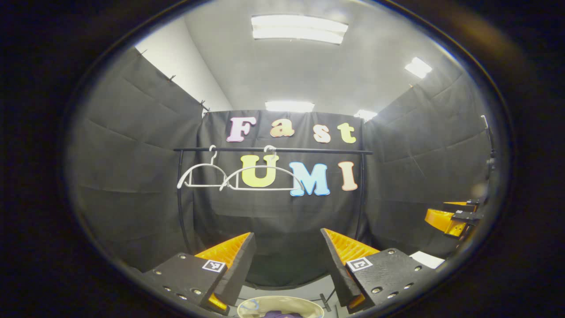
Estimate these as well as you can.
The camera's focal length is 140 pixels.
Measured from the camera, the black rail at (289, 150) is 60 centimetres away.
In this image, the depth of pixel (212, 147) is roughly 58 centimetres.
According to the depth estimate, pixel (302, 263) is 82 centimetres from the camera.
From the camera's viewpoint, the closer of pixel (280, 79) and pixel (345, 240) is pixel (345, 240).
